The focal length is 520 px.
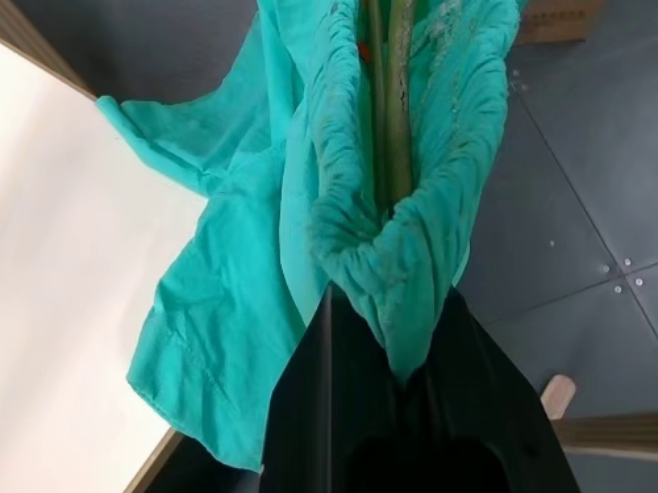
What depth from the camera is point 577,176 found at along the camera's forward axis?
1080 mm

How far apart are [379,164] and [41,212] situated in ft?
0.993

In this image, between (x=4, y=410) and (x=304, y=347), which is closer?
(x=304, y=347)

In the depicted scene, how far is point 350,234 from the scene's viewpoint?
7.4cm

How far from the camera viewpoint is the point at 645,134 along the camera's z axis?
1.086 metres

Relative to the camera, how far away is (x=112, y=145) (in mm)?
335

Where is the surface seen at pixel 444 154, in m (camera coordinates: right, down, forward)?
(0.018, -0.014, 0.081)

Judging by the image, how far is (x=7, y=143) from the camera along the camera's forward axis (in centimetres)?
35.0

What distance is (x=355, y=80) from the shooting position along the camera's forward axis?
0.306 feet

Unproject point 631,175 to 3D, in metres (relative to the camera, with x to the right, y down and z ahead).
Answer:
(0.627, -0.148, 1.061)

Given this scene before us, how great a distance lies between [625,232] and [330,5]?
3.583 feet

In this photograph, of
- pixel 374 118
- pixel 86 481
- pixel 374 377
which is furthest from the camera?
pixel 86 481

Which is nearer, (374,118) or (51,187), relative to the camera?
(374,118)

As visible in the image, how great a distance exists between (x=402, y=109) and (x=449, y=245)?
0.126 ft

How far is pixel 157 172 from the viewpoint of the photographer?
321 mm

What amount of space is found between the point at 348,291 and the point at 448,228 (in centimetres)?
1.6

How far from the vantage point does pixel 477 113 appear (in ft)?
0.255

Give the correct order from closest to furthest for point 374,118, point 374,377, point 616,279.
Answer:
1. point 374,377
2. point 374,118
3. point 616,279

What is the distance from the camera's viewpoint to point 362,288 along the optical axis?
67 millimetres

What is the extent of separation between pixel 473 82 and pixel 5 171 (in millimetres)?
353

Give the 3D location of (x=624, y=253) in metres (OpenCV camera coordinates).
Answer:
(0.580, 0.013, 1.009)

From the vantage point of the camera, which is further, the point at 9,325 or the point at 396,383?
the point at 9,325

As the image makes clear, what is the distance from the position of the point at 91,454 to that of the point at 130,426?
24mm
